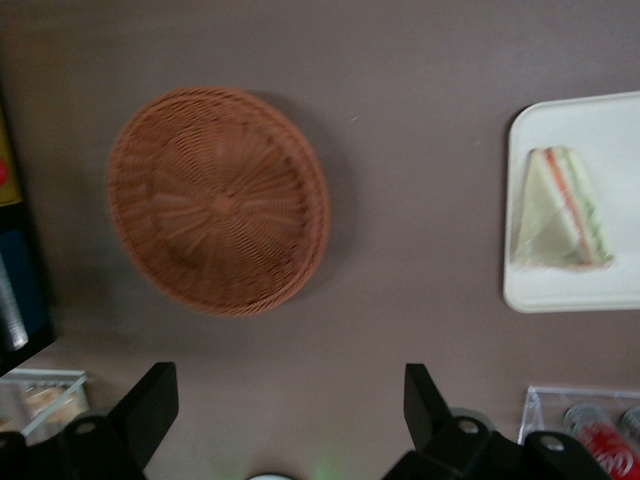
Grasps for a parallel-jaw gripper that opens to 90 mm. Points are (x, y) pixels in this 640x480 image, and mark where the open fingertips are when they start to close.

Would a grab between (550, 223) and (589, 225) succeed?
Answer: No

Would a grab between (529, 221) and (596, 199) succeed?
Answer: Yes

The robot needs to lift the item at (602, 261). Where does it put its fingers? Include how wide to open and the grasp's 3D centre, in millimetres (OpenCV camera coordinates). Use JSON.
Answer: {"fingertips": [[535, 221], [604, 227]], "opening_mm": 78, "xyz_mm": [295, -25, 460]}

